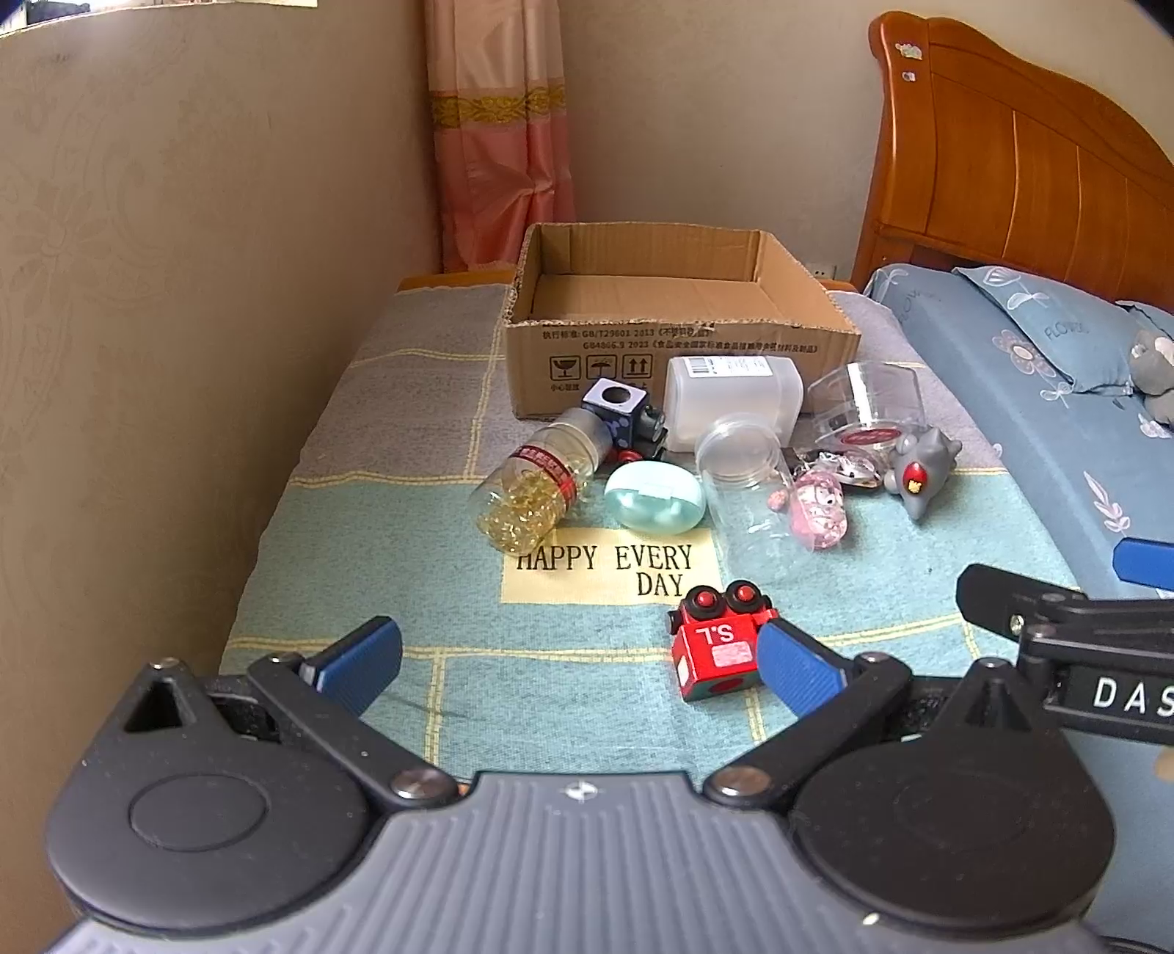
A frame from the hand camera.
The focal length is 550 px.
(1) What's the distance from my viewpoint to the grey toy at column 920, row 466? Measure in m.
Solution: Its depth is about 0.297 m.
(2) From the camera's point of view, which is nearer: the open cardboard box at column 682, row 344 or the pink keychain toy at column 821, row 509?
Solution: Going with the pink keychain toy.
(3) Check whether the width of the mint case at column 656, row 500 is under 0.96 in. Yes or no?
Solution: No.
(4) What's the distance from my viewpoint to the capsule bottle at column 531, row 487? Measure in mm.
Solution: It's about 290 mm away.
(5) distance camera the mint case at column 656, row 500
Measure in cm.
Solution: Close to 30.7 cm.
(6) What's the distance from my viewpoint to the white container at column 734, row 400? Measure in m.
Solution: 0.327 m, roughly.
